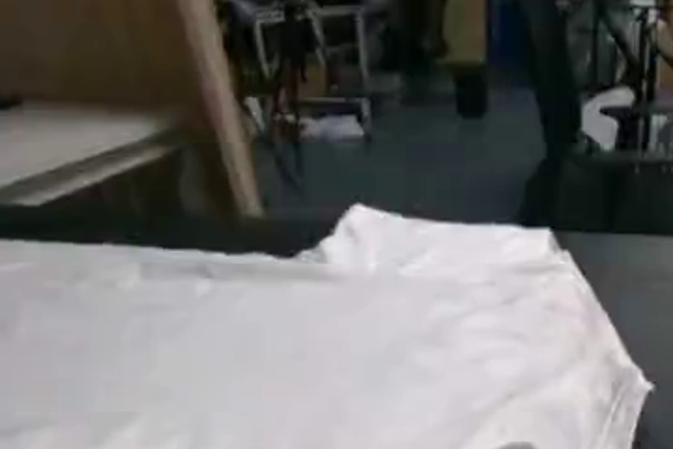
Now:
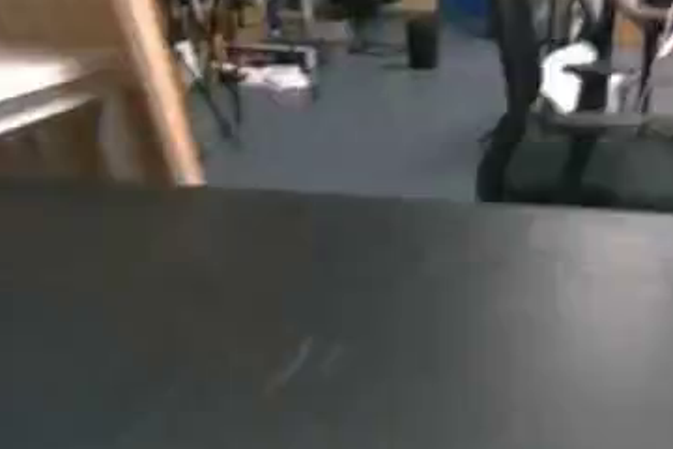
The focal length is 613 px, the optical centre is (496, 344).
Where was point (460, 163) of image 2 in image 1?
[506, 205]
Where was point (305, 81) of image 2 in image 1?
[360, 131]
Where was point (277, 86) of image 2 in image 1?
[334, 136]
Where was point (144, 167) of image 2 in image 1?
[215, 208]
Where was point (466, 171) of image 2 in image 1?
[512, 211]
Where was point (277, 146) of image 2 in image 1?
[333, 191]
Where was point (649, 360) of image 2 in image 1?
[639, 351]
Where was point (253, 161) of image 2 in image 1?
[310, 205]
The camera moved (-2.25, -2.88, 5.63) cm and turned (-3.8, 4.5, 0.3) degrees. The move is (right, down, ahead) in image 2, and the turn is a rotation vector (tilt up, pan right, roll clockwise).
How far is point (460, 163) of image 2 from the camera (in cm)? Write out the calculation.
In image 1: (506, 205)
Lens distortion: small
Corrected for the turn = (506, 205) rotated by (3.8, -4.5, -0.3) degrees = (457, 161)
Disparity in x = 457 - 460 = -3 px, too small to triangulate
Depth by eye ~ 308.6 cm
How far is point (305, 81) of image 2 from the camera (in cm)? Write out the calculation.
In image 1: (360, 131)
Lens distortion: small
Corrected for the turn = (360, 131) rotated by (3.8, -4.5, -0.3) degrees = (303, 80)
Disparity in x = 303 - 305 = -2 px, too small to triangulate
Depth by eye ~ 390.2 cm
